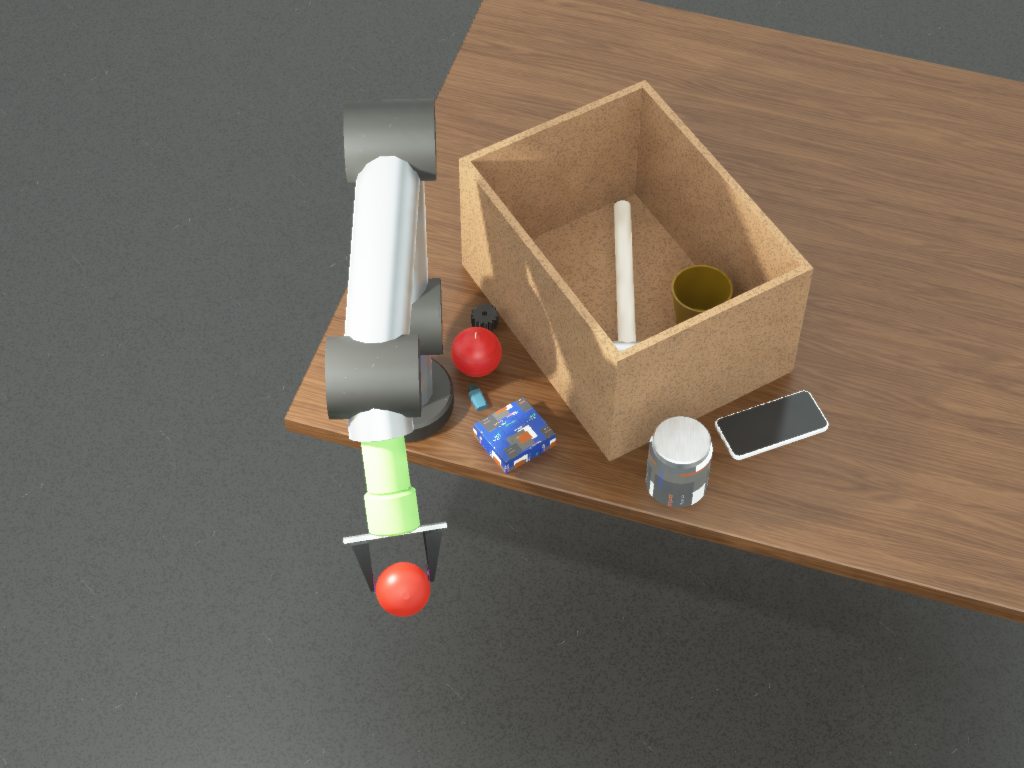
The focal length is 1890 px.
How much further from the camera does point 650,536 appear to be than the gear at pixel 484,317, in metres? Approximately 0.56 metres.
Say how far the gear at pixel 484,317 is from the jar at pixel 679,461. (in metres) Just about 0.40 metres.
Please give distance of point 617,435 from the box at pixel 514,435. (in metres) It's about 0.14 metres.
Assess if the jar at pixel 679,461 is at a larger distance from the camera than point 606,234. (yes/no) No
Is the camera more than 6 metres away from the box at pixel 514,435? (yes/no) No
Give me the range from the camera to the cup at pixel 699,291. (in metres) The depth is 2.66 metres.
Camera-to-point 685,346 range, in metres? Depth: 2.42 metres.
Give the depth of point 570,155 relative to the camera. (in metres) Around 2.67 metres.
